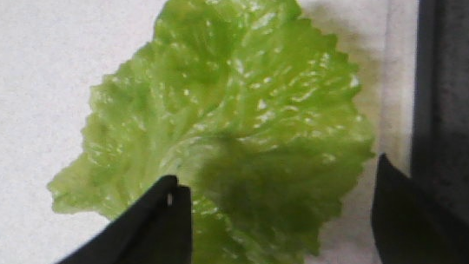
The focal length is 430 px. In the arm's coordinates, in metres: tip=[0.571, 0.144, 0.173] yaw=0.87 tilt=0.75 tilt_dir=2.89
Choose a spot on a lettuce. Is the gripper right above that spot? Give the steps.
Lettuce: at (238, 115)
Going straight down, the gripper lands at: (303, 205)
Error right in the picture: about -0.019 m
Error up in the picture: about 0.029 m
Picture right, in the arm's axes = (cos(yaw), sin(yaw)) = (cos(0.87), sin(0.87)) = (0.645, 0.764)
Picture up, in the arm's axes = (-sin(yaw), cos(yaw)) = (-0.764, 0.645)
Move = error right * picture right + error up * picture up = -0.019 * (0.645, 0.764) + 0.029 * (-0.764, 0.645) = (-0.034, 0.004) m
Target = tip + move = (0.571, 0.144) + (-0.034, 0.004) = (0.537, 0.148) m
Length of the move = sqrt((-0.034)^2 + 0.004^2) = 0.034 m
Lined up (within 0.02 m)? 0.034 >= 0.02, so no
